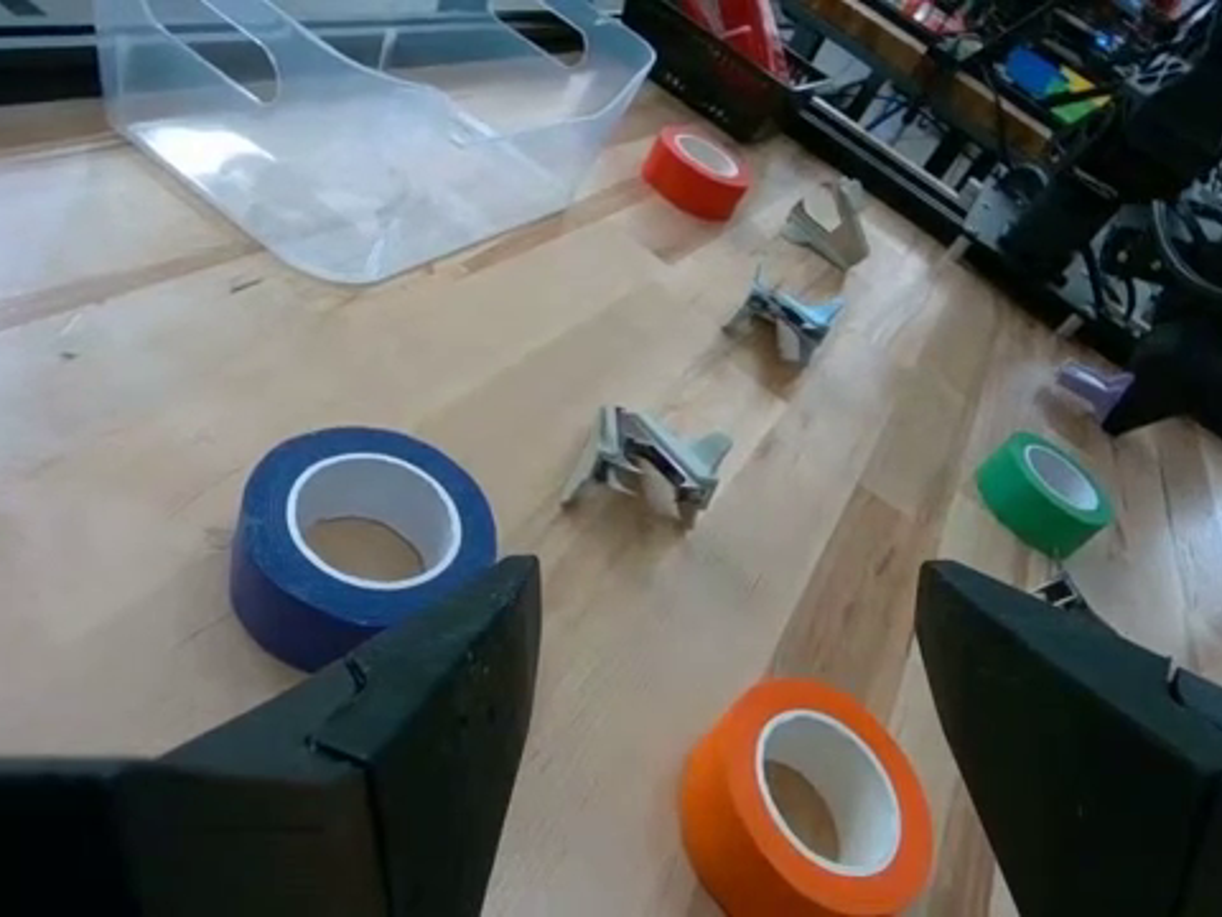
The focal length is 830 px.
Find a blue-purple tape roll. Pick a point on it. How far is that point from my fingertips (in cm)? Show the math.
Where the fingertips would meet: at (734, 609), depth ≈ 11.0 cm
Blue-purple tape roll: at (350, 472), depth ≈ 21.8 cm
Ahead = object depth - fingertip depth = 21.8 - 11.0 = 10.8 cm
Right of the fingertips ≈ -9.1 cm
Down from the fingertips ≈ -1.7 cm
Straight-line distance = √(ahead² + right² + down²) = √(10.8² + (-9.1)² + (-1.7)²) = 14.2 cm
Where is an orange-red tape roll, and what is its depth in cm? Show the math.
Position in the image: (795, 724)
Edges: (681, 798), (925, 798)
Size in pixels = 925 - 681 = 244 px
Actual size ≈ 6.7 cm
Depth = focal length × actual size / size in pixels = 830 × 6.7 / 244 = 22.8 cm
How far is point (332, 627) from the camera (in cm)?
18.6
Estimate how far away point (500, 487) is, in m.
0.267
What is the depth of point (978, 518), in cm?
39.4
